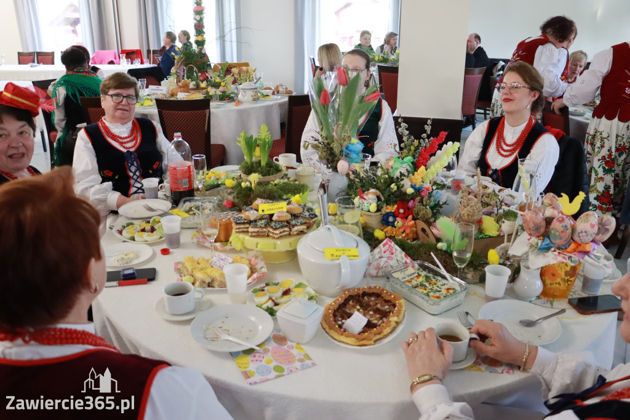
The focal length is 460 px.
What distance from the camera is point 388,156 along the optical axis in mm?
2984

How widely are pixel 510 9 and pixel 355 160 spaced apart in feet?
27.2

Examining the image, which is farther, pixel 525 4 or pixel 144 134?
pixel 525 4

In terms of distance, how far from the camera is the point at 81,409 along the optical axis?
75 centimetres

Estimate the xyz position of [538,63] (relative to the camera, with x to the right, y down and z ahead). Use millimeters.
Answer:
(2132, -1393, 4355)

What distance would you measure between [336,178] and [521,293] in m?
0.94

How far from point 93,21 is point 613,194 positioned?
10.0m

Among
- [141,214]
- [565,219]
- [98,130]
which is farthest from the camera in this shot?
[98,130]

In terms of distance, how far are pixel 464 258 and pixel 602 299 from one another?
0.42m

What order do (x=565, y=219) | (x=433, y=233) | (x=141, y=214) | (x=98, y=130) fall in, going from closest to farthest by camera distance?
(x=565, y=219)
(x=433, y=233)
(x=141, y=214)
(x=98, y=130)

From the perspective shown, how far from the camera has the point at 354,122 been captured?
6.75 ft

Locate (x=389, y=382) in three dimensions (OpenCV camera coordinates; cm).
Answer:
(17, 40, 105)

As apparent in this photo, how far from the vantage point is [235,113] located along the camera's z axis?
427 cm

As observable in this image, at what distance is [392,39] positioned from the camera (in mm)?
8055

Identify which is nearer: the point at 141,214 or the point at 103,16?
the point at 141,214

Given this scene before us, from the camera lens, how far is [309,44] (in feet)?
30.0

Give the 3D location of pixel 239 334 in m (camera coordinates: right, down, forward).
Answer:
(-0.20, 0.32, 1.19)

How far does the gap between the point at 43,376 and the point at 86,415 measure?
0.32ft

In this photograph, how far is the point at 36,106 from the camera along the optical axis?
1928mm

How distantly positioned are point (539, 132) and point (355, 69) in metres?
1.14

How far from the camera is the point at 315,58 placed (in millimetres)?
9211

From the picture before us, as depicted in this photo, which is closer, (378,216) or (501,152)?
(378,216)

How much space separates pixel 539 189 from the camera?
2.45 m
